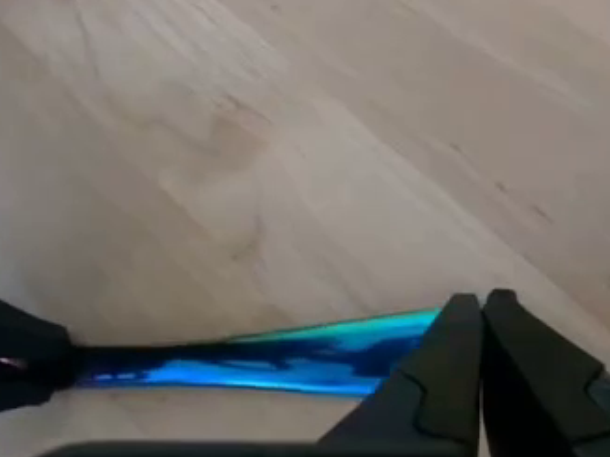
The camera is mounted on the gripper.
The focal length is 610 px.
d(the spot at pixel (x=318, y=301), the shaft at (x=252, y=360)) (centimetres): 2.2
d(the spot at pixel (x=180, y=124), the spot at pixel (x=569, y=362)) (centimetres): 12.9
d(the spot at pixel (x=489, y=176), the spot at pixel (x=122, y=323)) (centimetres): 10.4
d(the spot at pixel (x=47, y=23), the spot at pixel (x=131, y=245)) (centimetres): 7.7
